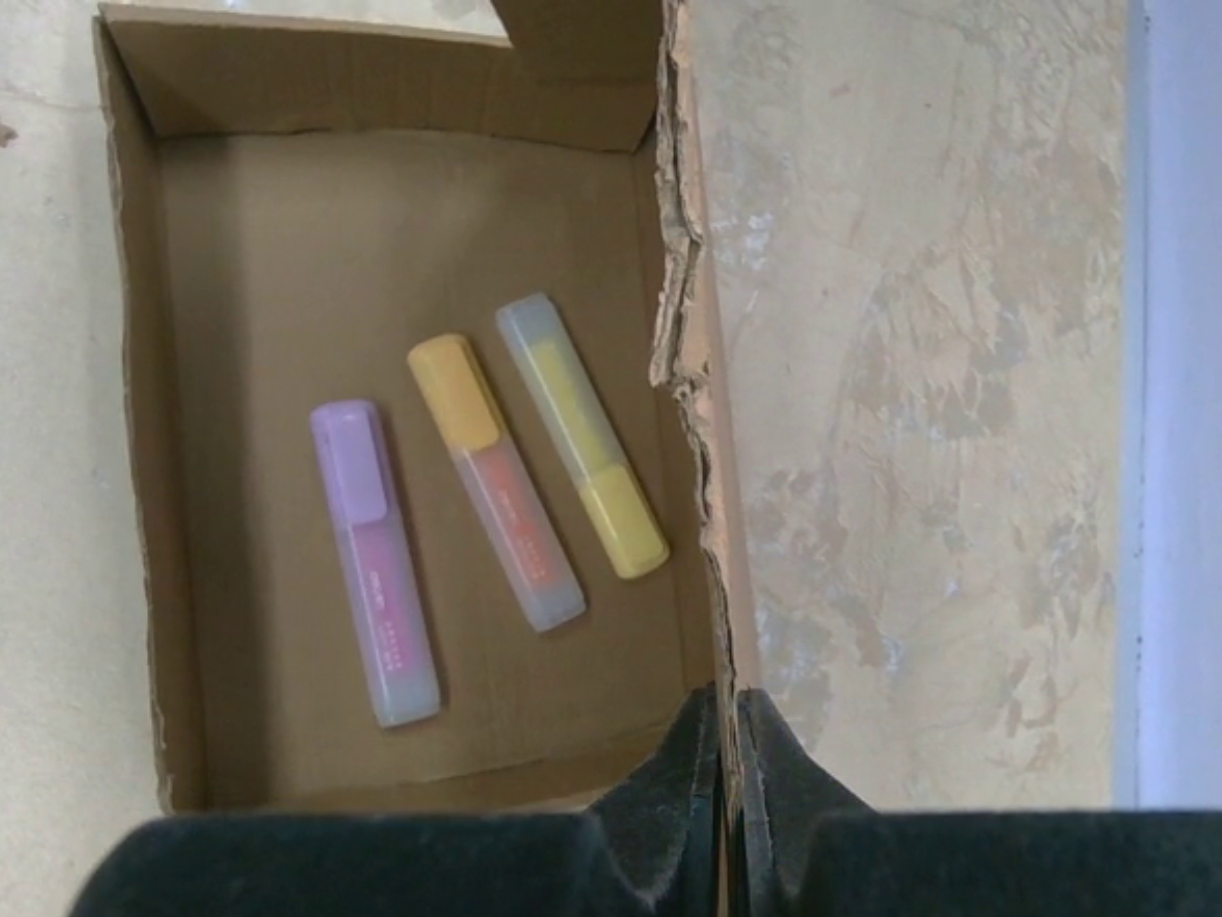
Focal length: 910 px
How far are the orange highlighter near <447, 373> and the yellow highlighter near <533, 327> from each other? Answer in a sentence. -> I get 4.0 cm.
How far are the box near <379, 177> and the purple highlighter near <341, 421> from each other? Answer in a sentence. -> I get 9.9 cm.
Would you mind estimating how wide the purple highlighter near <341, 421> is? Answer in a sentence. -> I'd say 2.3 cm.
Depth estimate for the purple highlighter near <341, 421>, please. Tell me briefly. -> Approximately 32.4 cm.
I'd like the distance from the camera to the box. Answer in a sentence. -> It's about 34.6 cm away.
